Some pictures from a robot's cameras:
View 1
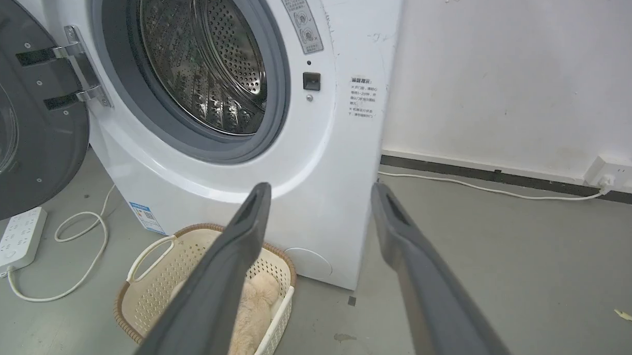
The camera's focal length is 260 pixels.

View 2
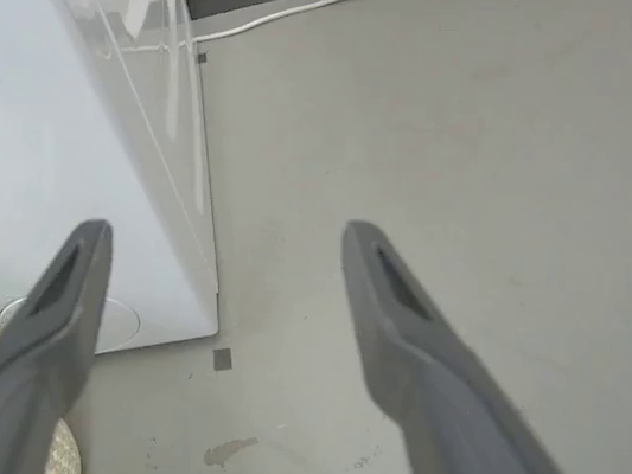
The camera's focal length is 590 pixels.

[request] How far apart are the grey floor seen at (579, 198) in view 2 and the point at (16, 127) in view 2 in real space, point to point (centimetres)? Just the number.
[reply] 51.3
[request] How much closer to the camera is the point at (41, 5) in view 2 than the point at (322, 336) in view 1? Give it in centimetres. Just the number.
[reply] 28.9
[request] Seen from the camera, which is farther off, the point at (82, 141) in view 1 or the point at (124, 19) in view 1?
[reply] point at (82, 141) in view 1
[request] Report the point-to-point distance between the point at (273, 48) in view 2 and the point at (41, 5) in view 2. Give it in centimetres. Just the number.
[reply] 56.9
